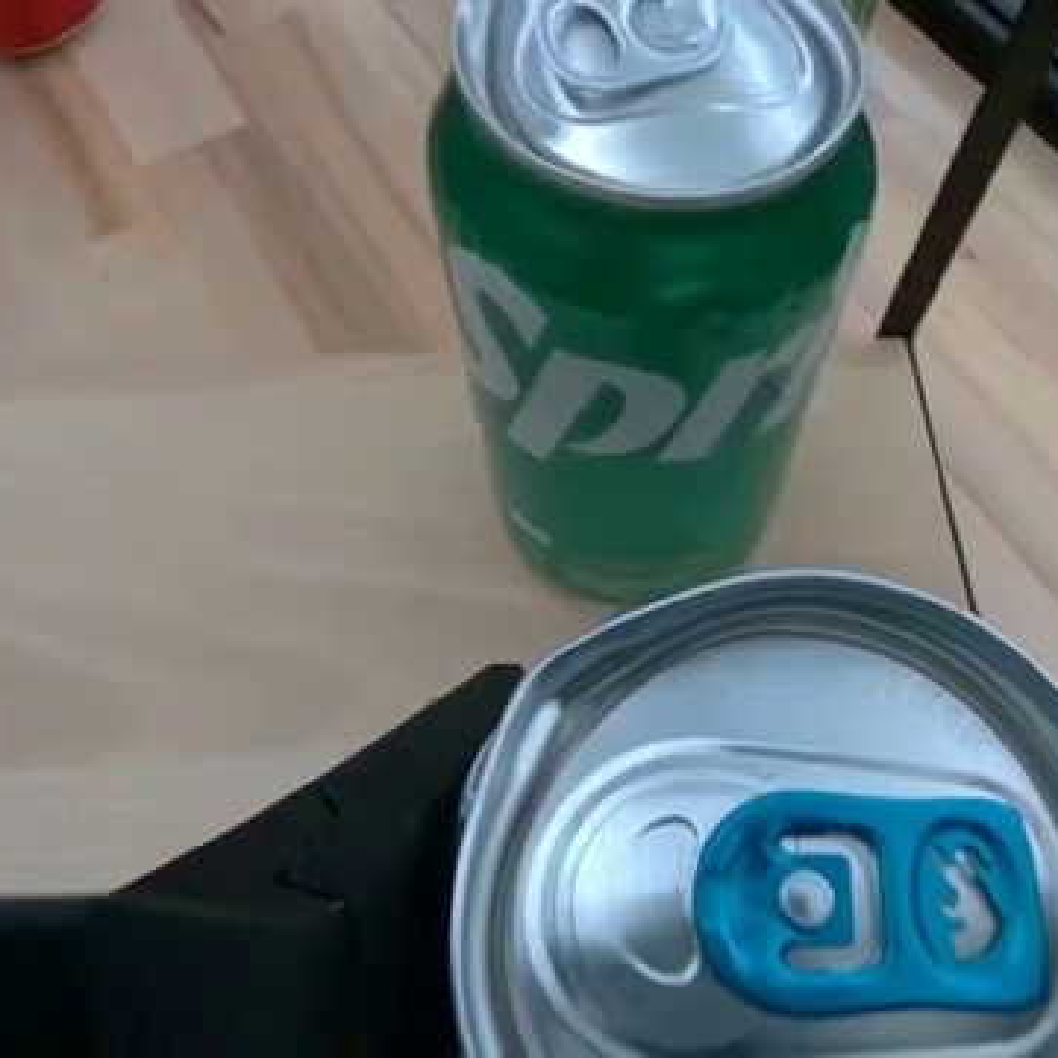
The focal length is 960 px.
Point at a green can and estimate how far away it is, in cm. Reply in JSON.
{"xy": [650, 148], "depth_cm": 11.5}
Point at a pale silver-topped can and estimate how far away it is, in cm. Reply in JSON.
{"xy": [806, 853], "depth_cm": 6.5}
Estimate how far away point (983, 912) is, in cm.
6.4
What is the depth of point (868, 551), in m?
0.230
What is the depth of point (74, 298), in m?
0.306
